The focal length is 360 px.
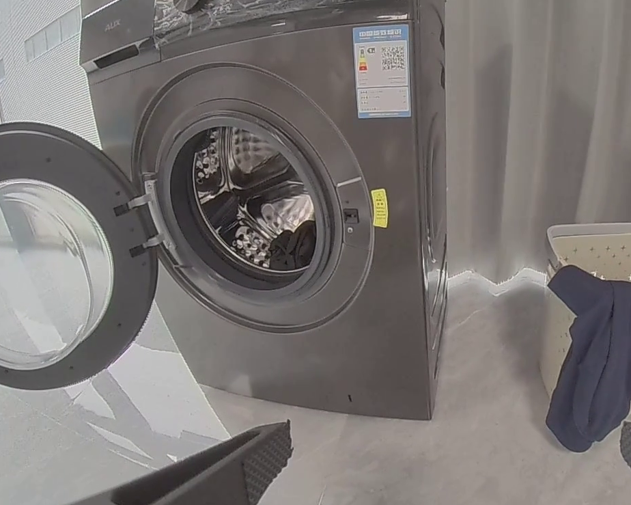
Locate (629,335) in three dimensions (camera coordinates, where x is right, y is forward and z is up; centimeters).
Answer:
(44.4, 37.1, -12.9)

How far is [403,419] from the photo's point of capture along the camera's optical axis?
27.07 inches

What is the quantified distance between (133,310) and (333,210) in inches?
17.18

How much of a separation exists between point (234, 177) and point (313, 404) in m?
0.585

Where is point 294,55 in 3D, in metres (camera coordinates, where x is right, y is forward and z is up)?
(-0.039, 0.425, 0.244)

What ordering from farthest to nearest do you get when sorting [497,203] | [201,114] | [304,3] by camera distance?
[497,203] > [201,114] > [304,3]

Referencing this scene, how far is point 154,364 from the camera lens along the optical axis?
1042 mm

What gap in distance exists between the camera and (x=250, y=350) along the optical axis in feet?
2.448

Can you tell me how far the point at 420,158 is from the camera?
0.429 meters

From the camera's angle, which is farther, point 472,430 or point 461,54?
point 461,54

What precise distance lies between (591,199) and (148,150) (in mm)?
1066

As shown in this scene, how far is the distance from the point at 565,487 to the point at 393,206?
0.585m

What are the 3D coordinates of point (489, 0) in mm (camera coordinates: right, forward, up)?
(388, 700, 650)

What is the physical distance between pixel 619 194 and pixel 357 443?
967mm

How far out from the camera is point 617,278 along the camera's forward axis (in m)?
0.601

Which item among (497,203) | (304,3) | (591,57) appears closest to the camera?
(304,3)

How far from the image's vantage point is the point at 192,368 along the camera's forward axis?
0.885m

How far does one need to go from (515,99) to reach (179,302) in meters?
0.922

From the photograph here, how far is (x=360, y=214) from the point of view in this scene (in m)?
0.499

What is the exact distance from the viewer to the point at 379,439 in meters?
0.679

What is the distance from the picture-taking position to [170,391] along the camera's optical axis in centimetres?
93.4

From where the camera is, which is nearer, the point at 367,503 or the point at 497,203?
the point at 367,503
